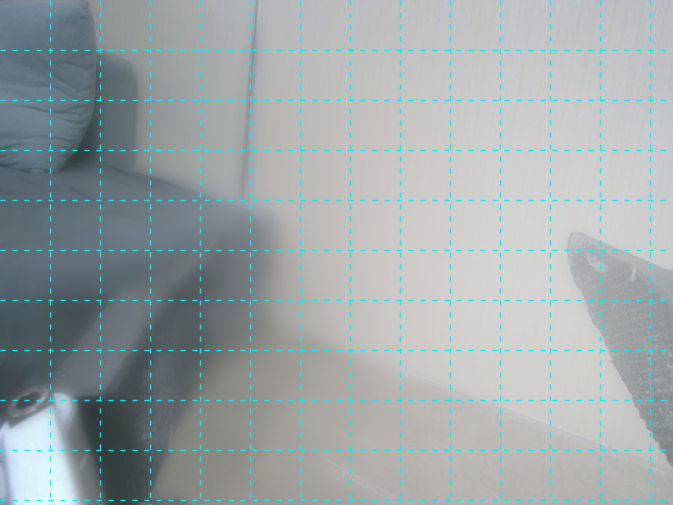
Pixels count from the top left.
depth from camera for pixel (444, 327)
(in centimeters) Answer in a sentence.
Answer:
The depth at pixel (444, 327) is 121.0cm.
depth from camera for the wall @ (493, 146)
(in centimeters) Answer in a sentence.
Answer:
The estimated depth of the wall @ (493, 146) from the camera is 105.1cm.
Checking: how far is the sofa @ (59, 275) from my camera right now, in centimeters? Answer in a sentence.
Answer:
The sofa @ (59, 275) appears at a camera distance of 69.0cm.
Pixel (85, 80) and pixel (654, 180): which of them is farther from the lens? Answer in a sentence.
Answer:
Of pixel (85, 80) and pixel (654, 180), the more remote from the camera is pixel (85, 80).
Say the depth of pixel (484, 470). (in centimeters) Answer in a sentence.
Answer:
Along the camera's viewing axis, pixel (484, 470) is 95.6cm out.
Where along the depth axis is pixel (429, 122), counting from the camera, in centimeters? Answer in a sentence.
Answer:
The camera is separated from pixel (429, 122) by 110.7cm.
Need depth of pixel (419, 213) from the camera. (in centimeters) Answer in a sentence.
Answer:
The image puts pixel (419, 213) at a depth of 117.1cm.
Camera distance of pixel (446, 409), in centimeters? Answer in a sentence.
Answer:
From where the picture was taken, pixel (446, 409) is about 115.0cm away.
